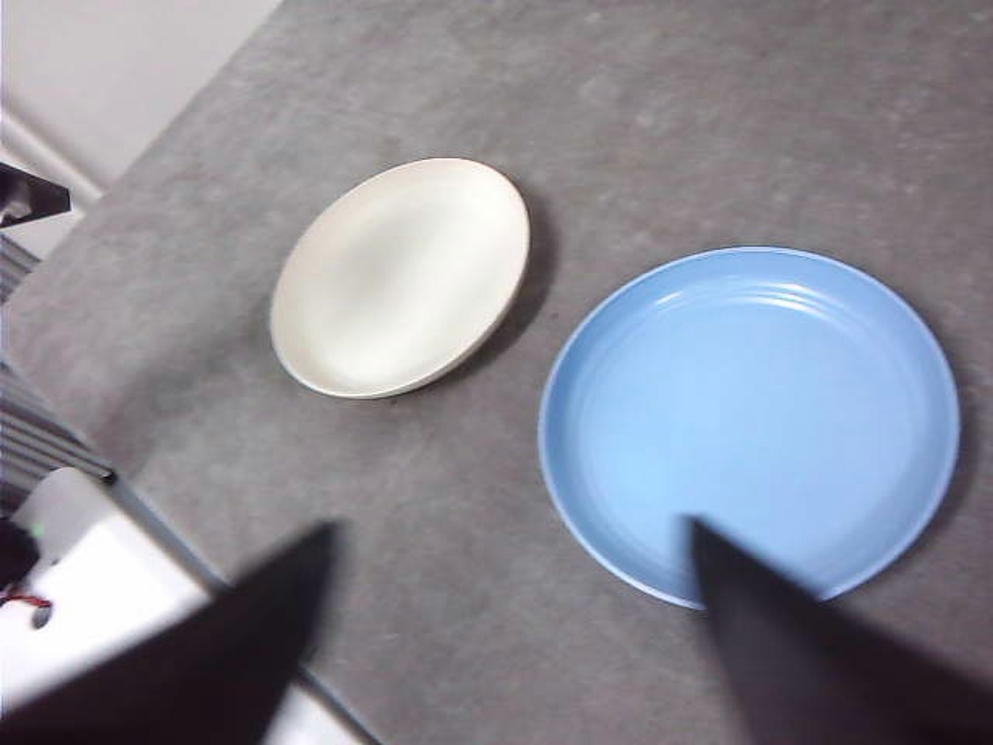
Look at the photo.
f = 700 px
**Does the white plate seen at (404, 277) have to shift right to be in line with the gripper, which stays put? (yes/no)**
Yes

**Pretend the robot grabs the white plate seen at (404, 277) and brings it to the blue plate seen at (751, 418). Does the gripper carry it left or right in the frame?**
Right

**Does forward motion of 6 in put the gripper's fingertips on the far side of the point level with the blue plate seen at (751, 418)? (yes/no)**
No

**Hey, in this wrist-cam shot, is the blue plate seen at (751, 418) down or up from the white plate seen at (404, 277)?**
Down

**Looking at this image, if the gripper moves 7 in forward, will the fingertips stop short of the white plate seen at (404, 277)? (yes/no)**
Yes

